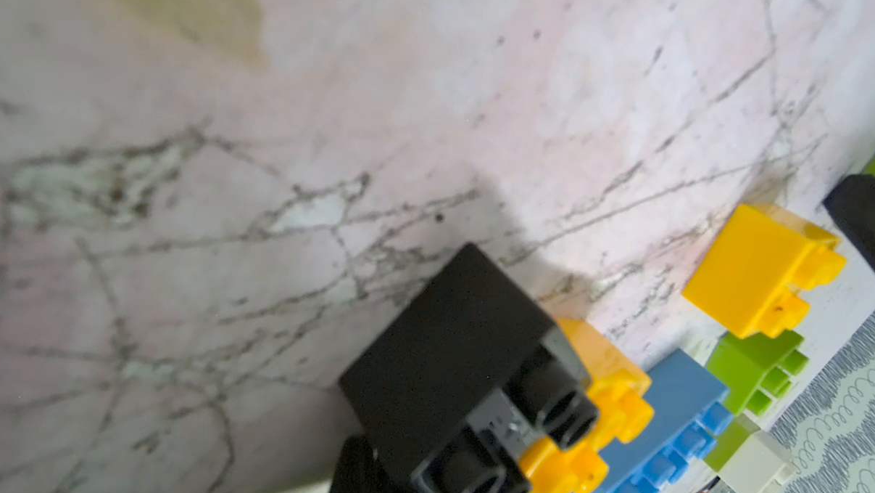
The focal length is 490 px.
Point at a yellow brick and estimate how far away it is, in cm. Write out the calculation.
Position in the image: (771, 256)
Edges: (715, 240), (798, 294)
Span in pixels = √((798 - 715)² + (294 - 240)²) = 99 px
Actual span ≈ 2.8 cm
Depth = focal length × actual span / span in pixels = 490 × 2.8 / 99 = 13.9 cm
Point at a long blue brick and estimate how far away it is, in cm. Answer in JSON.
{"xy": [684, 395], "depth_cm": 17.0}
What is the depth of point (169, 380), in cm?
6.2
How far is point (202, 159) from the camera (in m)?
0.050
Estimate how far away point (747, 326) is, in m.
0.145
